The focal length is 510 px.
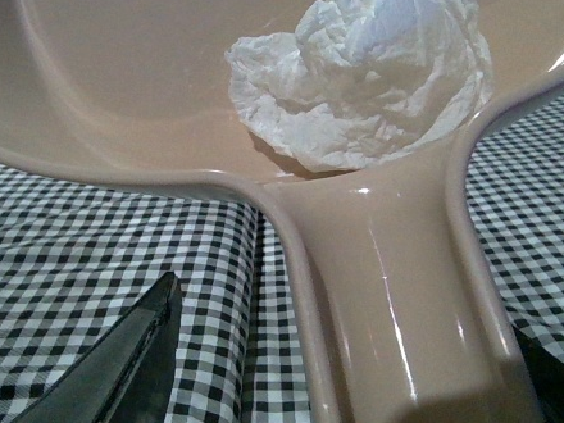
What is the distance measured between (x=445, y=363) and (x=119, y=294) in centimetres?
42.0

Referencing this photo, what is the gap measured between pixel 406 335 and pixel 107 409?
4.5 cm

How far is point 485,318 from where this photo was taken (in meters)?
0.077

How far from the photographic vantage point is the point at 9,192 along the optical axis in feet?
2.072

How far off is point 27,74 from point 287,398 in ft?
1.164

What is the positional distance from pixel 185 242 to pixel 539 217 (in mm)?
419

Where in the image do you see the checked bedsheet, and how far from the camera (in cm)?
(12,281), 46.5 cm

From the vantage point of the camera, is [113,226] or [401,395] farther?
[113,226]

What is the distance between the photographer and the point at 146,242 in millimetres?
531

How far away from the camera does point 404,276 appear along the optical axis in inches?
3.29

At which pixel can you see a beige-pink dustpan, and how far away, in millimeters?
(101,39), 185 millimeters

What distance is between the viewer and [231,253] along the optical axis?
0.535m

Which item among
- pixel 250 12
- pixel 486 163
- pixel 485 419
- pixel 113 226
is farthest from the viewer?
pixel 486 163

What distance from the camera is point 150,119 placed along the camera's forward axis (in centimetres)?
17.7

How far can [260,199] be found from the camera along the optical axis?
8.5cm

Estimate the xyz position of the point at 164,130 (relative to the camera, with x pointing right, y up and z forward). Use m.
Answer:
(-0.041, 0.028, 0.174)

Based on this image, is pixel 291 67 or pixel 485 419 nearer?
pixel 485 419

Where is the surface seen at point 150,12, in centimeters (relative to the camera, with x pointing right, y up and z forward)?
(-4.9, 7.4, 18.4)

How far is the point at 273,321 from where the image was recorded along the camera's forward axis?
527 mm

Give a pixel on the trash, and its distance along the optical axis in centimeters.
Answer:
(376, 63), 11.8 centimeters
